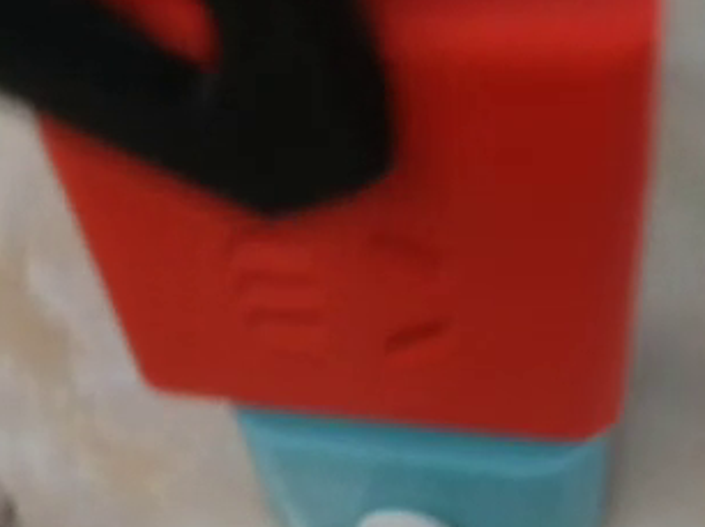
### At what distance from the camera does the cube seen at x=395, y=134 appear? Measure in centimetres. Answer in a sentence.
The range from the camera to the cube seen at x=395, y=134 is 9.9 cm.

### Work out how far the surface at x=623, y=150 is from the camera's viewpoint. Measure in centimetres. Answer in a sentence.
From the lens, the surface at x=623, y=150 is about 9.7 cm away.

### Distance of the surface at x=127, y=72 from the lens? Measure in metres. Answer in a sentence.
Seen from the camera, the surface at x=127, y=72 lies at a depth of 0.092 m.

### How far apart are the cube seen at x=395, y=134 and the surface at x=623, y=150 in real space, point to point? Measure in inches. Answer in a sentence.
Measured in 3D, the distance from the cube seen at x=395, y=134 to the surface at x=623, y=150 is 0.8 in.

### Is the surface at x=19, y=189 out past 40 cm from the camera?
no

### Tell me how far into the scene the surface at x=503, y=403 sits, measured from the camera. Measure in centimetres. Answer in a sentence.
The camera sees the surface at x=503, y=403 at a depth of 12.7 cm.

